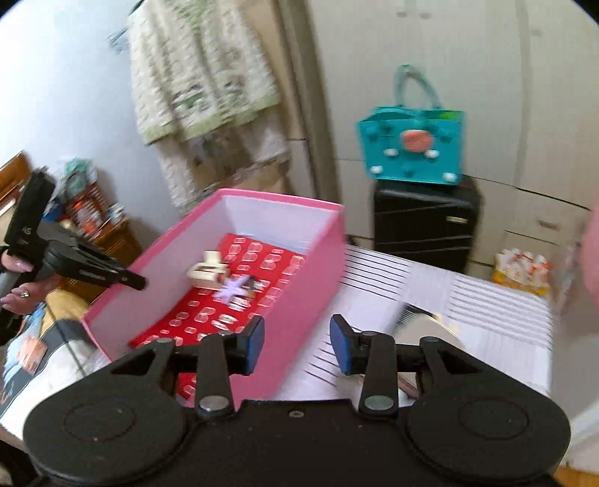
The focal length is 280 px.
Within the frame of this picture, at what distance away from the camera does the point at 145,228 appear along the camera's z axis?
5.029 feet

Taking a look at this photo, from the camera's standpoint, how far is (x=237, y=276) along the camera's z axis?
1.334 ft

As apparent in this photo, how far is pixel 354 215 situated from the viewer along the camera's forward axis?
123.2 cm

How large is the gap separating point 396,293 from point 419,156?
553 millimetres

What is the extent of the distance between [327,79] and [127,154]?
1.14 meters

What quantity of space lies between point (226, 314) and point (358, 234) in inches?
40.54

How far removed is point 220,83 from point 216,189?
53.7 cm

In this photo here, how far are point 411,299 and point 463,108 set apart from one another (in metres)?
0.74

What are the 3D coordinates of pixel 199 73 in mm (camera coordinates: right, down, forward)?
(-354, -687, 811)

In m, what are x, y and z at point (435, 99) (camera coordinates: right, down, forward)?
(0.453, -0.526, 0.715)

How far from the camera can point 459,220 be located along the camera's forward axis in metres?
0.73

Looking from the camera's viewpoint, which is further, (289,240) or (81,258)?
(289,240)

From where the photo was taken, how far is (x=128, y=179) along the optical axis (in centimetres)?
134.3

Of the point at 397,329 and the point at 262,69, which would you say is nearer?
the point at 397,329

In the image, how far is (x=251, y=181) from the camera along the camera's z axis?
1.20 metres

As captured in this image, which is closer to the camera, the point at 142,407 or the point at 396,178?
the point at 142,407

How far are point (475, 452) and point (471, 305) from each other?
13.54 inches

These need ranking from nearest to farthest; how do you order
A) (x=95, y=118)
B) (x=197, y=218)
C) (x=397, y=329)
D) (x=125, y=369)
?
(x=125, y=369), (x=397, y=329), (x=197, y=218), (x=95, y=118)

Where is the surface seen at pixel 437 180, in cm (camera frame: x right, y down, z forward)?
(42.8, -24.4, 74.3)

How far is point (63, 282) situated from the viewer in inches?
36.70

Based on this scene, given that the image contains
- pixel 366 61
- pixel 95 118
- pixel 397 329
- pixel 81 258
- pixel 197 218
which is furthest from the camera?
pixel 95 118

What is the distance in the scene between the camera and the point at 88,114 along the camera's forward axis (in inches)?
39.49

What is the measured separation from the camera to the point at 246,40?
0.85m
